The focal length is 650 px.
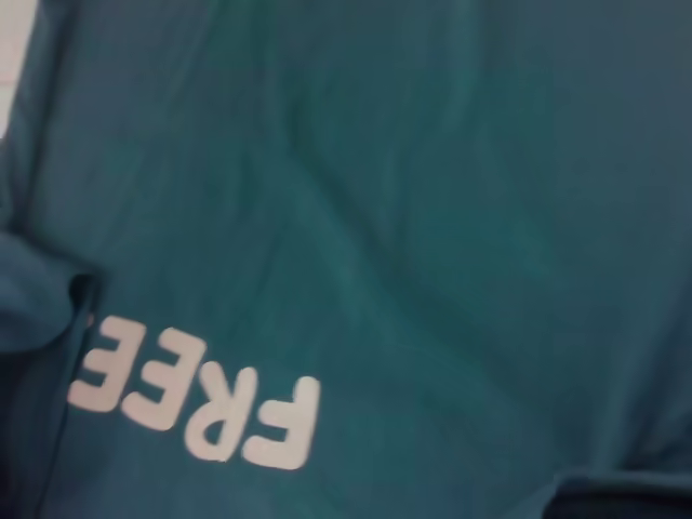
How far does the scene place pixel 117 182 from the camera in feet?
1.439

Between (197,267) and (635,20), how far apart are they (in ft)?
0.953

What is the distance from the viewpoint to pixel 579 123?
359 millimetres

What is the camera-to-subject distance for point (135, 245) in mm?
412

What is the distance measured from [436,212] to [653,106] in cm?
12.7

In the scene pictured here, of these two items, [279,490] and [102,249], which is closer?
[279,490]

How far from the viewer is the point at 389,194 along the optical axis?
37.5cm

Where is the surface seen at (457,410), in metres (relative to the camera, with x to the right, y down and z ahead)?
(0.051, 0.072, 0.316)

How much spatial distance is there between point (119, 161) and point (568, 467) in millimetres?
335

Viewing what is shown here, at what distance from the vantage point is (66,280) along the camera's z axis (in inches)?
16.35

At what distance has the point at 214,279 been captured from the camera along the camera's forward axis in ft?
1.268

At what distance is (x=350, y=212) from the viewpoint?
1.239 feet

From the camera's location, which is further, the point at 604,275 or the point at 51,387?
the point at 51,387

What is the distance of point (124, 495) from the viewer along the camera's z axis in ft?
1.137

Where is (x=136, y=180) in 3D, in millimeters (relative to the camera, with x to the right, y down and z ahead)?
(-142, -54, 435)

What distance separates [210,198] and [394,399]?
0.577 feet

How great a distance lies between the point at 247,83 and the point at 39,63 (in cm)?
18.5

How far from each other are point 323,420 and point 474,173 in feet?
0.514

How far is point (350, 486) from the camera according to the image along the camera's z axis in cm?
31.7

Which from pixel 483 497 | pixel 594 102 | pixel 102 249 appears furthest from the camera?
pixel 102 249

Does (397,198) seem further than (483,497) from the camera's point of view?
Yes

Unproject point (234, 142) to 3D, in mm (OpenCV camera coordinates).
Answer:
(-76, -77, 424)

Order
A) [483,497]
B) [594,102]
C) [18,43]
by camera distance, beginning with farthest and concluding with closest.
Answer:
[18,43] > [594,102] > [483,497]
